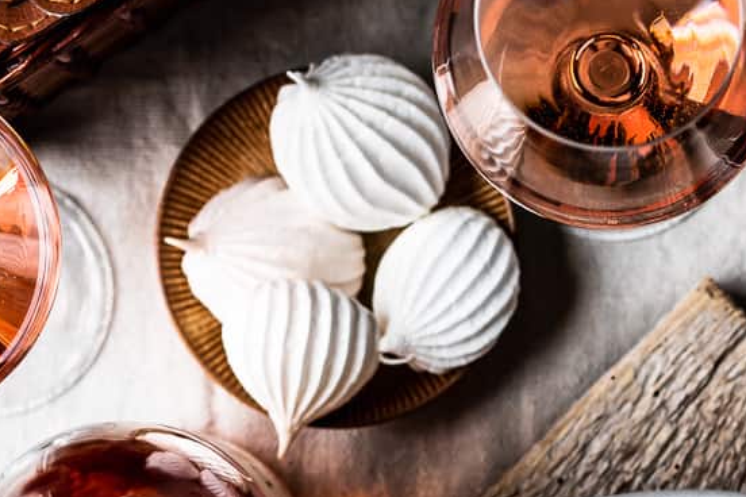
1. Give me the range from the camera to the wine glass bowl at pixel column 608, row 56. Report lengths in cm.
It's roughly 70.1 centimeters from the lens.
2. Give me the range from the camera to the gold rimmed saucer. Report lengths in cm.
It's roughly 75.6 centimeters from the lens.
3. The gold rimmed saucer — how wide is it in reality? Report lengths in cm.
10.4 centimeters wide.
